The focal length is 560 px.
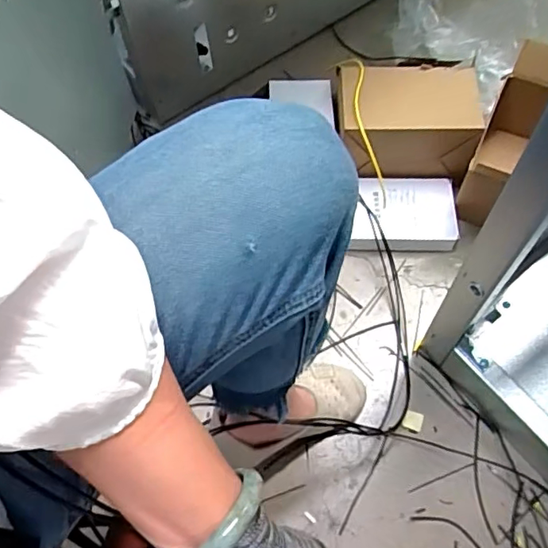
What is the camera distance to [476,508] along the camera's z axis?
0.671 meters

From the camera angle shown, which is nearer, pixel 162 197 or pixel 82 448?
pixel 82 448

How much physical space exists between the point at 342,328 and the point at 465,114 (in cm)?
34.7

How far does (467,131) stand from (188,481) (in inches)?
26.23

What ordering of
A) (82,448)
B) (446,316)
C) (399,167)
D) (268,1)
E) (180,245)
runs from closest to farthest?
(82,448), (180,245), (446,316), (399,167), (268,1)

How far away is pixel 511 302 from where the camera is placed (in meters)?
0.771

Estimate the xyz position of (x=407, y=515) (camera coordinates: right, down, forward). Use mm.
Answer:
(163, 295, 672)

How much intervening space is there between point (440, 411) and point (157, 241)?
0.549m

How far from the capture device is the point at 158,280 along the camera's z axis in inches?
11.91

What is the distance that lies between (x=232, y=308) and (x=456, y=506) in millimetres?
513

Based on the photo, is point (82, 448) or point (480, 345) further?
point (480, 345)

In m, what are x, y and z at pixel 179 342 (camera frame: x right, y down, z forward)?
(-0.054, 0.039, 0.317)

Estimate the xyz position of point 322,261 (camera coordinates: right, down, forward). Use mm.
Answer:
(28, -7, 322)

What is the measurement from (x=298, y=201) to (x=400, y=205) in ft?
1.932

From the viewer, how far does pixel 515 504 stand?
2.194 ft

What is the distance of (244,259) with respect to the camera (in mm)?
296

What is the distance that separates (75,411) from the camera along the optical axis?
0.241 m

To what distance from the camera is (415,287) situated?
0.814 meters

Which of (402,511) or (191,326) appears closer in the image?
(191,326)

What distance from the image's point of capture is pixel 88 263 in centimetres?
25.1

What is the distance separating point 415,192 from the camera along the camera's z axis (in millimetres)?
858

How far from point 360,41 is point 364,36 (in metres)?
0.013

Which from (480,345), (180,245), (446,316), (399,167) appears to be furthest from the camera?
(399,167)
